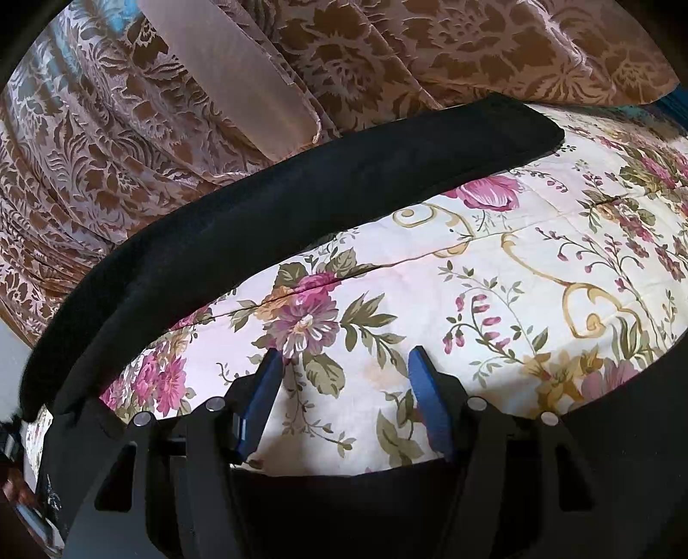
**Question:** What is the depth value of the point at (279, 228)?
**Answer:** 19.1 cm

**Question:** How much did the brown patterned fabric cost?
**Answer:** Can't tell from the photo

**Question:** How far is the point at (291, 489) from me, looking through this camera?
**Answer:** 8.5 cm

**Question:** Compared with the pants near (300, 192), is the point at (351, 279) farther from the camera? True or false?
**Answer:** False

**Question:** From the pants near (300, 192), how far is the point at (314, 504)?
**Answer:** 20.2 cm

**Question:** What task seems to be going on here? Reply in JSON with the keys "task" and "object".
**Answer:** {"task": "handling or folding clothing", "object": "black garment"}

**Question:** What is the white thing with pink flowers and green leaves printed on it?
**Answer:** A floral bed sheet or cover

